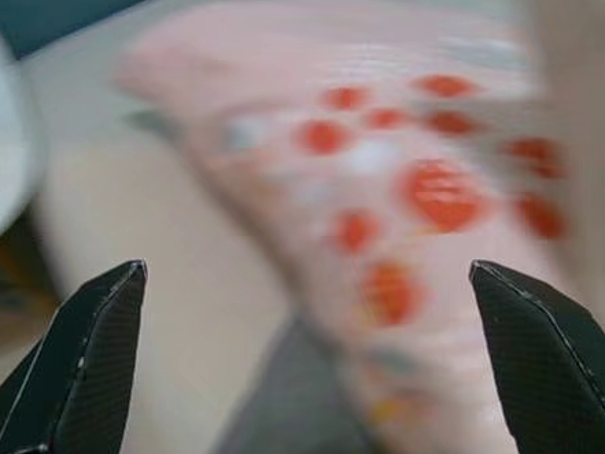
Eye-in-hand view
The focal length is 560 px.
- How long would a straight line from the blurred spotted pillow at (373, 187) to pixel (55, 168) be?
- approximately 44.9 cm
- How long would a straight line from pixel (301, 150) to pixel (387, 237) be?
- approximately 8.9 cm
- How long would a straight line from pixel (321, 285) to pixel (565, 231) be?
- approximately 11.6 cm
